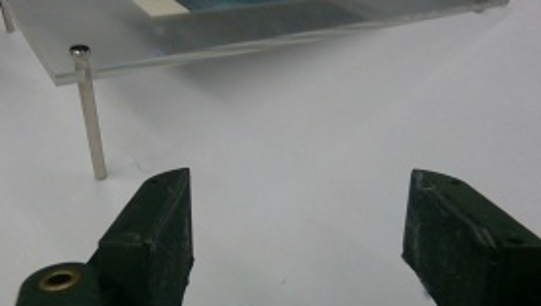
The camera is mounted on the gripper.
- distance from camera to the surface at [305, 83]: 280 millimeters
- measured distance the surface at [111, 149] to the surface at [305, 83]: 126 millimeters
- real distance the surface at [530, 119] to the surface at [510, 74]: 48 millimeters
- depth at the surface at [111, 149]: 236 millimeters
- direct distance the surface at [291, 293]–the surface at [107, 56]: 127 millimeters
